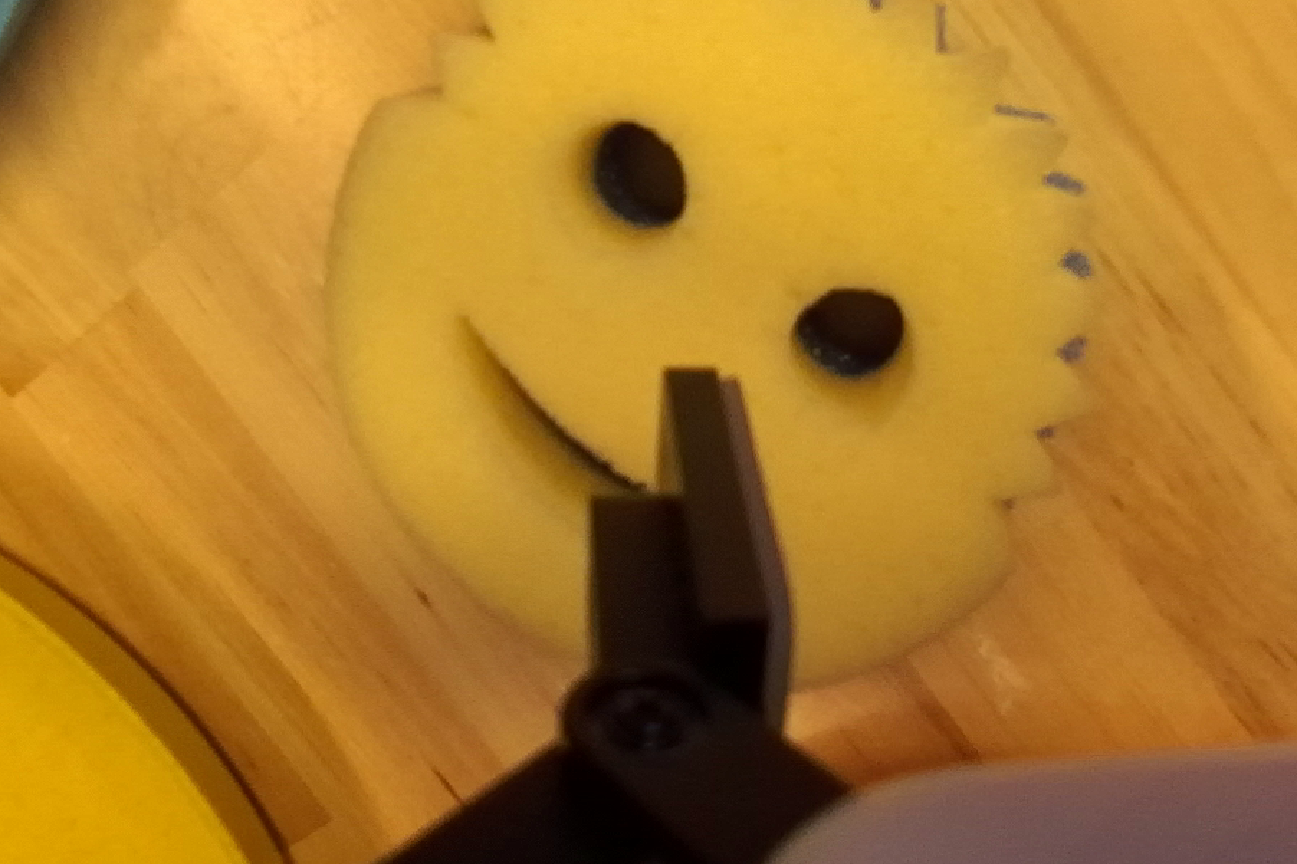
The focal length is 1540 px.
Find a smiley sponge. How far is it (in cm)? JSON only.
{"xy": [709, 177], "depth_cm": 20.5}
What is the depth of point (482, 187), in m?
0.22
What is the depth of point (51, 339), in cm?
26.9
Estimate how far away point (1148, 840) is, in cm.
7.5
